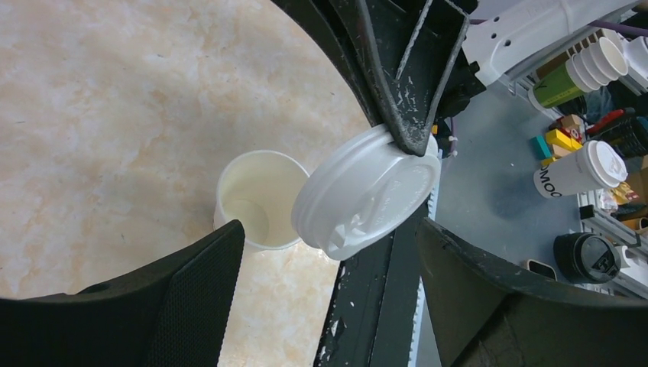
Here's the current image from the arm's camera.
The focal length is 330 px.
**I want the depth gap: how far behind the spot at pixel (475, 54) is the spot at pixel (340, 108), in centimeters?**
About 9.1 cm

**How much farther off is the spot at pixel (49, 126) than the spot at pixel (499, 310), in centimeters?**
About 24.5 cm

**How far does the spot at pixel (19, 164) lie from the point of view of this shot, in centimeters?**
About 29.9 cm

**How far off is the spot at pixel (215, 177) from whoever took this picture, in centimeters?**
About 37.8 cm

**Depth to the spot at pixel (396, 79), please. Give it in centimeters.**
About 15.3 cm

